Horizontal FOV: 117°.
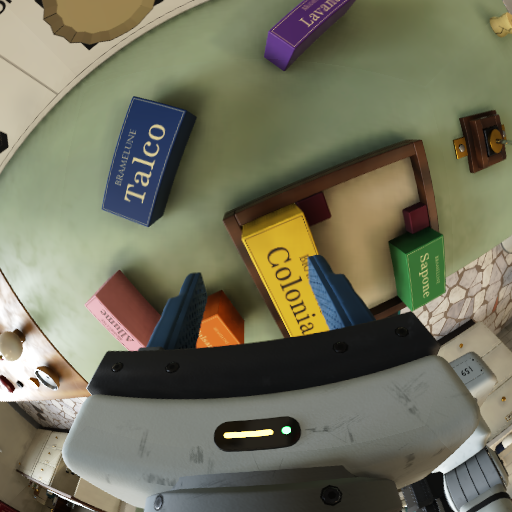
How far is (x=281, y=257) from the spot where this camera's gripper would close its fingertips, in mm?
40

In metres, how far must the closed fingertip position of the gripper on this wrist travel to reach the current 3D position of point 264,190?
0.102

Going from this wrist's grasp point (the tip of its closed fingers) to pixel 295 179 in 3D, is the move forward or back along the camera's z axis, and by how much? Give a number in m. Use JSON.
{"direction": "forward", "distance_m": 0.064}

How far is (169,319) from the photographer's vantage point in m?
0.113

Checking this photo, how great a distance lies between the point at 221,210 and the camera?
0.779ft

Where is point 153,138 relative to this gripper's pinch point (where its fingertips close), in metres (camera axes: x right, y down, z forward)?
(-0.081, -0.107, 0.008)

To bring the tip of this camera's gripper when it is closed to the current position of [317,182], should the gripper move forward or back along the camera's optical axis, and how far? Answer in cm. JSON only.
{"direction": "forward", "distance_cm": 3.9}

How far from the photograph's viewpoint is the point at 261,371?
63 mm

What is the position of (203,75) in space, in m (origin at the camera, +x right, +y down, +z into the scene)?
(-0.048, -0.165, 0.185)

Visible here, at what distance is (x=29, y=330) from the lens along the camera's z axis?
0.988 feet

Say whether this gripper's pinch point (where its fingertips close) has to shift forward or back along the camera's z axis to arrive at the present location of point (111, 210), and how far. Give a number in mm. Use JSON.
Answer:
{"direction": "forward", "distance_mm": 29}

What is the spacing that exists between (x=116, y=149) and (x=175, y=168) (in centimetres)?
5.8

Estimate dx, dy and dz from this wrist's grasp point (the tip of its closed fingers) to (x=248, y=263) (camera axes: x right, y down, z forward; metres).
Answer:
(-0.007, -0.007, 0.066)

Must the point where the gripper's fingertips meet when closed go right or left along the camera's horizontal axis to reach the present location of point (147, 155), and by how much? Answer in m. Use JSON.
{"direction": "left", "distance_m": 0.087}

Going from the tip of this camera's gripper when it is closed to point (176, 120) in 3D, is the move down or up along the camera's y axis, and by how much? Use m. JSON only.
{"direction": "up", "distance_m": 0.118}

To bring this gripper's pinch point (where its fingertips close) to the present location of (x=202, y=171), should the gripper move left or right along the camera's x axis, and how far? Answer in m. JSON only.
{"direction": "left", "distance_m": 0.050}

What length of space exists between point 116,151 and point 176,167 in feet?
0.191

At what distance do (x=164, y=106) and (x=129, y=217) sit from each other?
0.320 ft

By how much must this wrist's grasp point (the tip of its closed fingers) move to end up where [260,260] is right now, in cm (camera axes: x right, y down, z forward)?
(0.3, -1.1, 3.3)

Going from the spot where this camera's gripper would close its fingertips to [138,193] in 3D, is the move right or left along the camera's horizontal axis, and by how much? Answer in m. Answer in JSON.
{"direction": "left", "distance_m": 0.098}
